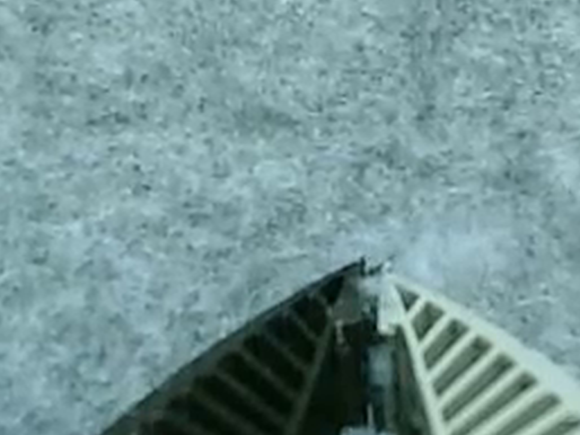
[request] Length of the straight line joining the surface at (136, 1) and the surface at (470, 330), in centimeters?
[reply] It's about 8.6 centimeters.
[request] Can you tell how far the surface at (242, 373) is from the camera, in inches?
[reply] The camera is 4.7 inches from the surface at (242, 373).
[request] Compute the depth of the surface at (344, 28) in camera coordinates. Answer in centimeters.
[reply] It's roughly 17.0 centimeters from the lens.
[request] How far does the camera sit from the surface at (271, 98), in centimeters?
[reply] 17.1 centimeters.
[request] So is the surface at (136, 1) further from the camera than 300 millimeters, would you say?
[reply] nope
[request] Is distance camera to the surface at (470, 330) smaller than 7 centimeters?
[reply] nope
